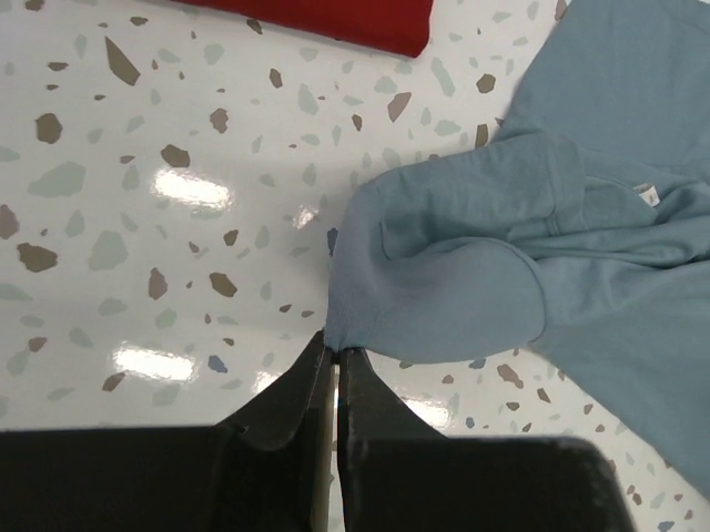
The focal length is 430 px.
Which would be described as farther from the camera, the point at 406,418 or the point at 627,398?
the point at 627,398

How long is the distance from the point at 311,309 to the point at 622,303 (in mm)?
246

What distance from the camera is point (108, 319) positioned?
281mm

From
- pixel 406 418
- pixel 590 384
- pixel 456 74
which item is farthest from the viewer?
pixel 590 384

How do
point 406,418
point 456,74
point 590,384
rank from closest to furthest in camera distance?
point 406,418 < point 456,74 < point 590,384

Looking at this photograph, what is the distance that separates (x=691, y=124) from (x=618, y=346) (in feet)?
0.745

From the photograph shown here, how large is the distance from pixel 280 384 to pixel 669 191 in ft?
1.398

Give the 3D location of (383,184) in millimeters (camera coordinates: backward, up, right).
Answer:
(-311, 61, 15)

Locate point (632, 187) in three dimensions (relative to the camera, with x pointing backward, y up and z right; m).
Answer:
(-0.378, 0.072, 0.239)

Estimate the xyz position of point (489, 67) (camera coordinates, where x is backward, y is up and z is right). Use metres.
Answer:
(-0.352, 0.166, 0.105)

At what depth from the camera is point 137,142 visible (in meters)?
0.283

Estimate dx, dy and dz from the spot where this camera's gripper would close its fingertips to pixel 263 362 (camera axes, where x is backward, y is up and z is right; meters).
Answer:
(-0.161, -0.042, -0.062)

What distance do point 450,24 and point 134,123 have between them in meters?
0.249

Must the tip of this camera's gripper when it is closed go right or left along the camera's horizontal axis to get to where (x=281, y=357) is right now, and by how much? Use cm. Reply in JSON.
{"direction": "left", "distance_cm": 5.0}

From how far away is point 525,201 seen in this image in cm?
33.0

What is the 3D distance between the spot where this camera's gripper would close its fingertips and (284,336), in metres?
0.173

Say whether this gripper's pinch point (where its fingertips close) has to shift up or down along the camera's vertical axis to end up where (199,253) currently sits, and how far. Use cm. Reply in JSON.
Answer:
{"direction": "up", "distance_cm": 3.6}

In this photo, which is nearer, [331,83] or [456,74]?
[331,83]

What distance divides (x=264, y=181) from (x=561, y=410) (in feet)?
1.043

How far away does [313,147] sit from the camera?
315mm

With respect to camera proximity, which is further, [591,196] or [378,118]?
[591,196]

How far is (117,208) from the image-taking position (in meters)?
0.281

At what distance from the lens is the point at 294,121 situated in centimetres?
31.1

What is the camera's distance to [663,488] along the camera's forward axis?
1.360ft

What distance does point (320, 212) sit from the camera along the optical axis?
317mm

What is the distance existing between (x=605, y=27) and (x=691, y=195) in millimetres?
169

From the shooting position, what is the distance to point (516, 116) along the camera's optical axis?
1.177 feet
